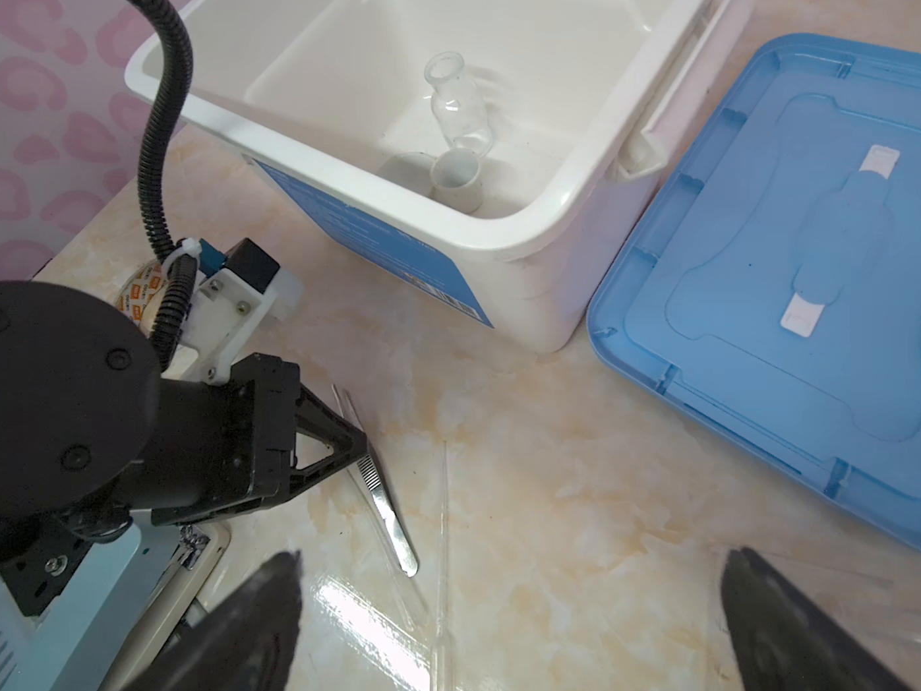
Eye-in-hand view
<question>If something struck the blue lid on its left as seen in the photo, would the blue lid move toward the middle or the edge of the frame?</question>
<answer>The edge</answer>
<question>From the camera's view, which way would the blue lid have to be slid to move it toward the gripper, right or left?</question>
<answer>Left</answer>
